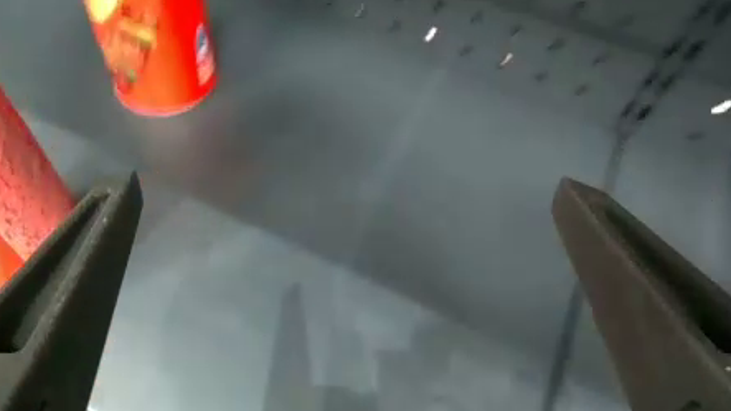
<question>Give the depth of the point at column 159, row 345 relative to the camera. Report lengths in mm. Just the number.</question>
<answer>262</answer>
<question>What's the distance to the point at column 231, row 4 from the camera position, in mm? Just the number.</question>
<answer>404</answer>
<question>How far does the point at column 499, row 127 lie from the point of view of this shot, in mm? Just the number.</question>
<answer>364</answer>
